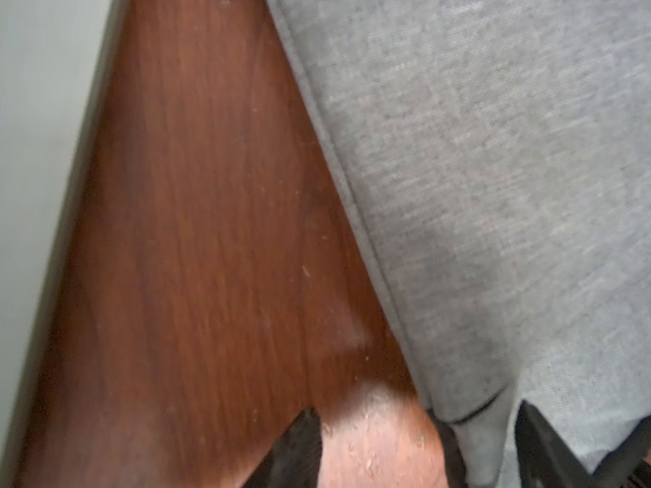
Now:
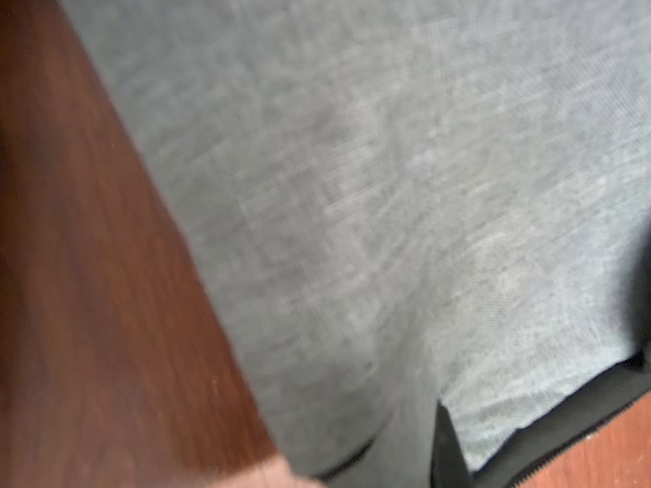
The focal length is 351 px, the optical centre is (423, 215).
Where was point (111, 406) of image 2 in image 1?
[162, 433]
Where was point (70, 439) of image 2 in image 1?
[121, 464]
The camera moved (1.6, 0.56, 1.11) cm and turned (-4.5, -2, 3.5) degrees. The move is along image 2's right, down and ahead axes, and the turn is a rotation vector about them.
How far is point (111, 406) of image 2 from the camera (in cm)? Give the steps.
In image 1: (162, 433)
Lens distortion: small, but non-square pixels can throw off triangulation
Depth ≈ 8.8 cm
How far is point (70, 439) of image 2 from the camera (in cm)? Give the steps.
In image 1: (121, 464)
Lens distortion: small, but non-square pixels can throw off triangulation
Depth ≈ 8.6 cm
